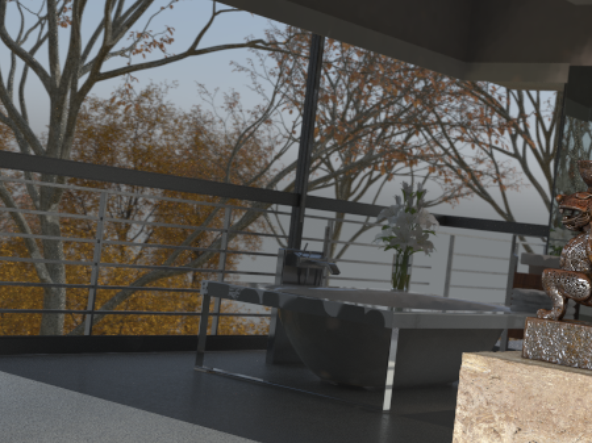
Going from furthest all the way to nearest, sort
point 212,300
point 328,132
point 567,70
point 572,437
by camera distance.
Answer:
point 212,300 → point 328,132 → point 567,70 → point 572,437

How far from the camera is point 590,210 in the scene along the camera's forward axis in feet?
6.58

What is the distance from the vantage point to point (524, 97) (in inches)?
157

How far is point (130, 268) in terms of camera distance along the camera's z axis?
17.1 feet

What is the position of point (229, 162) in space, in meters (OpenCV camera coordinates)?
(-0.27, -0.25, 4.88)

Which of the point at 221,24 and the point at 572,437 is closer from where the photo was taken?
the point at 572,437

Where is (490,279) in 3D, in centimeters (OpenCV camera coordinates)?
(68, 20, 403)

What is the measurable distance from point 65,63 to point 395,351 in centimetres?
235

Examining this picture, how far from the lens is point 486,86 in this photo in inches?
161

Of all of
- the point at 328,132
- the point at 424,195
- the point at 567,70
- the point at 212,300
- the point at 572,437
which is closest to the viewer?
the point at 572,437

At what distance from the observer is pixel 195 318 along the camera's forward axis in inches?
195

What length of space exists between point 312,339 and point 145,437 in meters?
0.74

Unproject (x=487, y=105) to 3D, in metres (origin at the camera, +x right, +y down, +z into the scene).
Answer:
(0.68, -0.41, 4.09)

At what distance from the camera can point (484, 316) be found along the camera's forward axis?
4031mm

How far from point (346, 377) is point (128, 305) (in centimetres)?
126

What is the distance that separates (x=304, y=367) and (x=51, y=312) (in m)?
1.56

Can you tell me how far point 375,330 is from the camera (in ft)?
14.2

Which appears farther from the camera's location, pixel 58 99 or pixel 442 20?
pixel 58 99

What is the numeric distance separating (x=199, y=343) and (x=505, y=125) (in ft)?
5.47

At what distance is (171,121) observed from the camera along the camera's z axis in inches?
202

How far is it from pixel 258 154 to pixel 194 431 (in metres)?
1.15

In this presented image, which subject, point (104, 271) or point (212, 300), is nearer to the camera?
point (212, 300)

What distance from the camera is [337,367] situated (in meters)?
4.43
